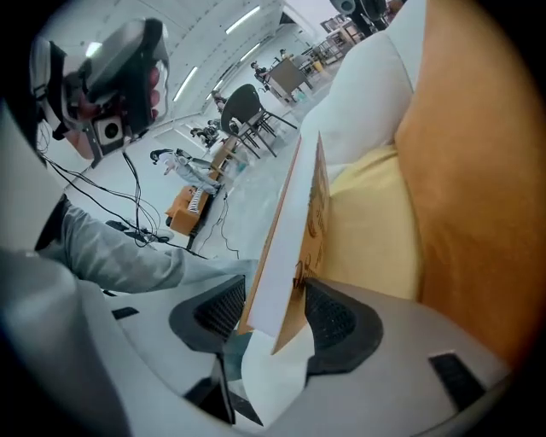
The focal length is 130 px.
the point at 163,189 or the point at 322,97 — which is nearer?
the point at 322,97

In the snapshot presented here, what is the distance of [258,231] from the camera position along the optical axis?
870 millimetres

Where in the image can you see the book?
[288, 239]

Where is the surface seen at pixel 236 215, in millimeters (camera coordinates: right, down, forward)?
(-367, 7, 1257)

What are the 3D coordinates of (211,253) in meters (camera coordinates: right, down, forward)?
(-0.687, 0.430, 1.311)

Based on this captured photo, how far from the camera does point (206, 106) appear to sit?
4.967 metres

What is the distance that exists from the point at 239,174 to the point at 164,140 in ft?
12.063

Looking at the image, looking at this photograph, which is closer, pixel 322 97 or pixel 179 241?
pixel 322 97

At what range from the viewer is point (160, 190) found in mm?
2463

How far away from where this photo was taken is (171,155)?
6.444ft

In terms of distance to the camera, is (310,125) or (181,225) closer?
(310,125)

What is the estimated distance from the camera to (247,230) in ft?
3.205

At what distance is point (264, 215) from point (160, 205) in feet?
9.287

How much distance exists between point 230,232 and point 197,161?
2256 mm

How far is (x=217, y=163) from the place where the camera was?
1748 mm

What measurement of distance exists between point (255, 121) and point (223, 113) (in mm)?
299

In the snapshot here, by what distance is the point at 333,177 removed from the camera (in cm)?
26.9

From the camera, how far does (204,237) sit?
5.857ft
